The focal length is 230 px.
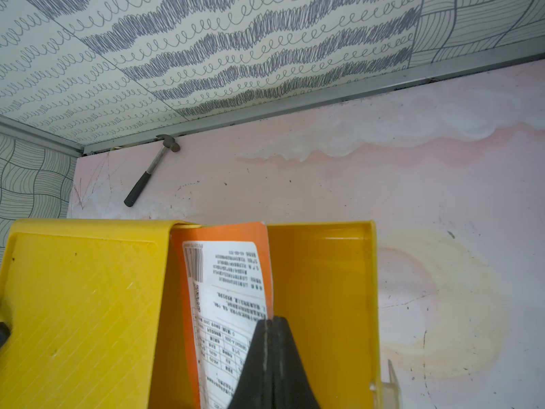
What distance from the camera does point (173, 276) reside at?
0.15 meters

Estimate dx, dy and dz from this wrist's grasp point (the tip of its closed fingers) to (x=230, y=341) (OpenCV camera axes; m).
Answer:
(-0.022, 0.019, 0.028)

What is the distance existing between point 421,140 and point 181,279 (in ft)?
1.06

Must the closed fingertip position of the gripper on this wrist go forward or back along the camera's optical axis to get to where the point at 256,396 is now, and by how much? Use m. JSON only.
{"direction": "back", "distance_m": 0.035}

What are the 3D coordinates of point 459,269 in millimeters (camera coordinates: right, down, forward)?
(211, 69, 263)

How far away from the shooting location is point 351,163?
33.1 cm

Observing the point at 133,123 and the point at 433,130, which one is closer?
the point at 433,130

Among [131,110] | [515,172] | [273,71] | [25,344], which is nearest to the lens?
[25,344]

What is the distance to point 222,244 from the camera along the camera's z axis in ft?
0.40

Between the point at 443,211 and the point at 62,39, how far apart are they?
1.754 feet

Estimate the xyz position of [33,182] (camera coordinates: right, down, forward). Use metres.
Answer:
(-0.590, -0.051, 0.556)

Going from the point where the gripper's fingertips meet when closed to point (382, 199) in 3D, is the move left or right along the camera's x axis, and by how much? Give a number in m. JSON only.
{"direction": "right", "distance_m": 0.147}

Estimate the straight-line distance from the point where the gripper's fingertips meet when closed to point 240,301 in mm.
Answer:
25

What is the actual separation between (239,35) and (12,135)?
23.61 inches

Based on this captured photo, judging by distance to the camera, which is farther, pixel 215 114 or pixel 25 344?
pixel 215 114

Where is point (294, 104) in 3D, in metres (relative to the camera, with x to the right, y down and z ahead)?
(0.037, -0.159, 0.390)

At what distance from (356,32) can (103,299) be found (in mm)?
361

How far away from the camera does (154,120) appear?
0.49 m

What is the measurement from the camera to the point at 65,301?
0.17 metres

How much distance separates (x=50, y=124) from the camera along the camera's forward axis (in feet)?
1.71

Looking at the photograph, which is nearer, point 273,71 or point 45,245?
point 45,245

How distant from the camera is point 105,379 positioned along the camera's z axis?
0.475ft

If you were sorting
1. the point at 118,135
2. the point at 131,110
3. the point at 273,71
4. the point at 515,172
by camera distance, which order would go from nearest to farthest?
1. the point at 515,172
2. the point at 273,71
3. the point at 131,110
4. the point at 118,135

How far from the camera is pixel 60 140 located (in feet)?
1.91

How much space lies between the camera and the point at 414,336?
26.7 cm

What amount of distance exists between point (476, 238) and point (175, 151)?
1.633 ft

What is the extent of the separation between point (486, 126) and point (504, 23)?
4.33 inches
